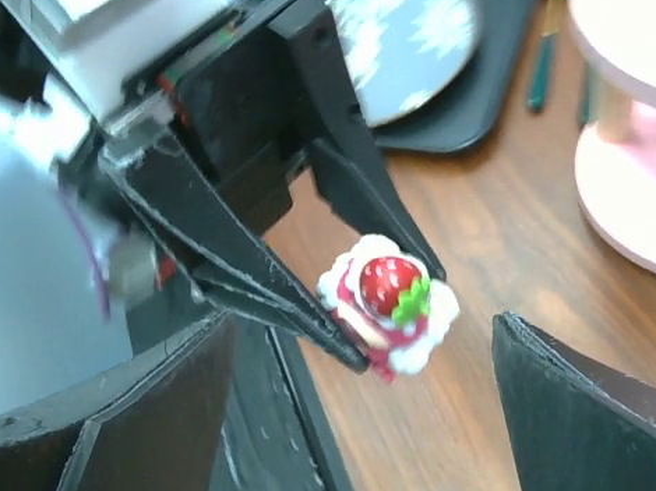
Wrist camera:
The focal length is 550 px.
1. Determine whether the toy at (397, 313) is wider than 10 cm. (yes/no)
no
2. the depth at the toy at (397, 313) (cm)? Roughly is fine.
17
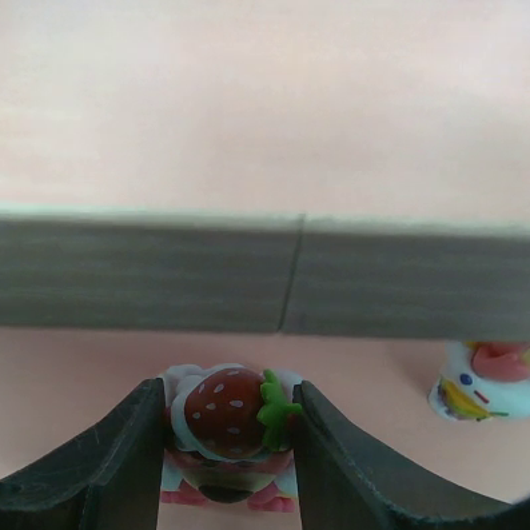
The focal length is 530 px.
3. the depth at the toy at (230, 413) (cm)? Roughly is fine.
12
